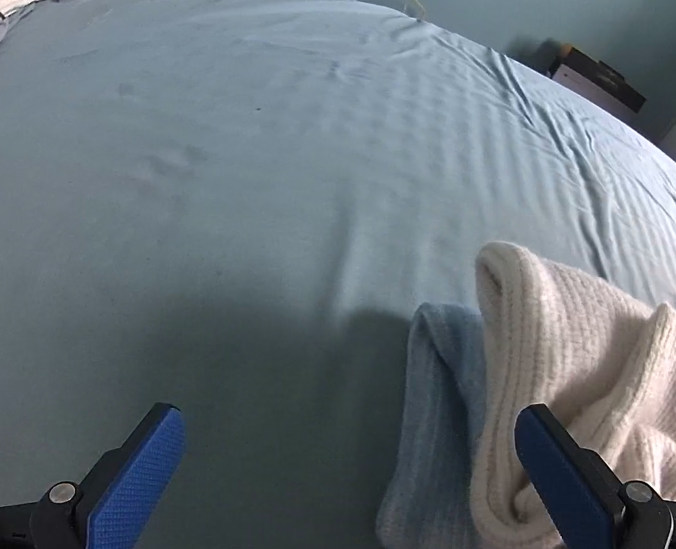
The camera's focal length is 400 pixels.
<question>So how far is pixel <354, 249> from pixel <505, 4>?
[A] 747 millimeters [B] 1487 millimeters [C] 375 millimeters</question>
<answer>[B]</answer>
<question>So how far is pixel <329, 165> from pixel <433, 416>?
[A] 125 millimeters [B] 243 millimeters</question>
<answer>[B]</answer>
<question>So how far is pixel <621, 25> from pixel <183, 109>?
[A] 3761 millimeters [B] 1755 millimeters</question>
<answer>[B]</answer>
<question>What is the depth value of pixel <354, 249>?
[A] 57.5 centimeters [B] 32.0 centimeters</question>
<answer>[B]</answer>
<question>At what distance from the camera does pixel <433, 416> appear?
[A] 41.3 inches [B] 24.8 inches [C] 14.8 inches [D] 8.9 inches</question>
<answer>[D]</answer>
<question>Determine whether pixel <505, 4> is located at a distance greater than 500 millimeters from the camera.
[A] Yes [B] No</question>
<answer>[A]</answer>
